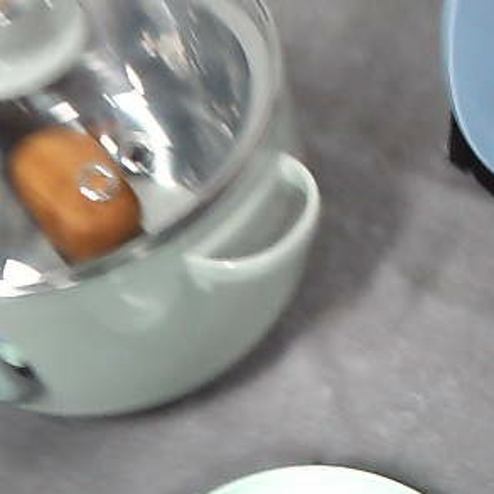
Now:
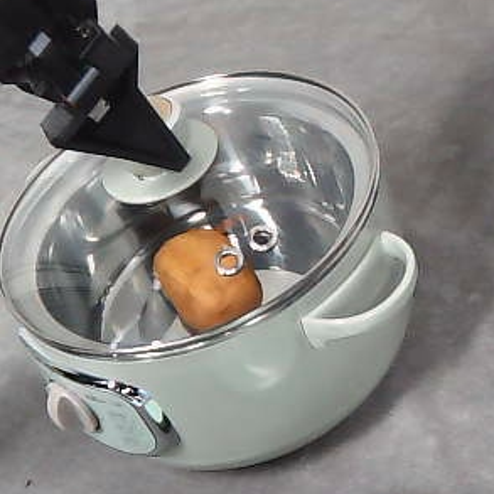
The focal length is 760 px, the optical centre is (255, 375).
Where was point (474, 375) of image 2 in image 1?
[374, 318]
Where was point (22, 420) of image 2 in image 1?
out of view
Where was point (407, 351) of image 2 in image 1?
[303, 287]
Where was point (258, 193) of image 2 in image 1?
[137, 87]
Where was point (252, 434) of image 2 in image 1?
[128, 384]
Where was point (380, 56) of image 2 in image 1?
out of view
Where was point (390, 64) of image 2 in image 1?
out of view
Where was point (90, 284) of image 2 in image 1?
out of view
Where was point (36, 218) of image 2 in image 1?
out of view
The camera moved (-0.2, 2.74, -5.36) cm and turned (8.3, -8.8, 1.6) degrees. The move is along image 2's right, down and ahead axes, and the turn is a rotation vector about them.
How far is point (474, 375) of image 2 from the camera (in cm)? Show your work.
Match in image 1: (374, 318)
Lens distortion: small
Corrected for the turn = (374, 318) rotated by (-8.3, 8.8, -1.6) degrees = (497, 423)
Disparity in y = 423 - 375 = 48 px
Pixels from centre = 423 - 375 = 48 px
Depth = (focal length · move down - pixels from centre · move ahead) / disparity = (760 · 2.74 - 48 · (-5.36)) / 48 = (2082.4 - (-257.28)) / 48 = 2339.68 / 48 = 48.7 cm
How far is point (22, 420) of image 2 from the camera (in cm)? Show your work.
Match in image 1: out of view, so can't triangulate
Depth ≈ 58.0 cm
